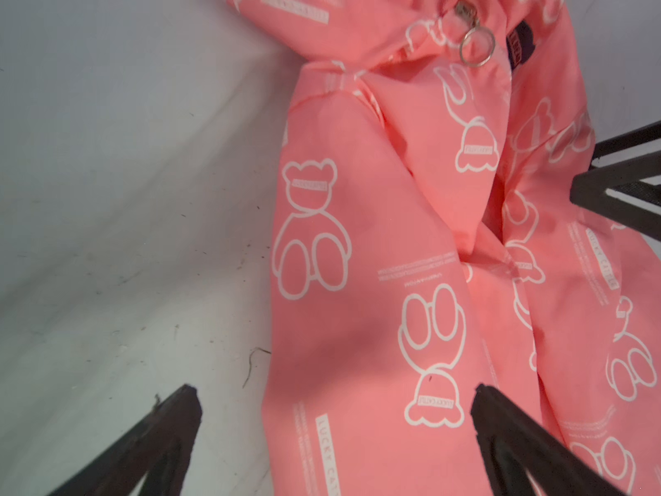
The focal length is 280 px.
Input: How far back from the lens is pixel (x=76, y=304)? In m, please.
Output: 0.183
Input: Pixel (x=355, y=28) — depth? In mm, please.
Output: 174
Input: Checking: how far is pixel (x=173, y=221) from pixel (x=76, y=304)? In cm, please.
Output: 7.3
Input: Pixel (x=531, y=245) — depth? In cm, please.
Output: 19.4
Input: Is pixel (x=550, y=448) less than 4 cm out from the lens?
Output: No.
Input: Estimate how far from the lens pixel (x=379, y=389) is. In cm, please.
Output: 13.1
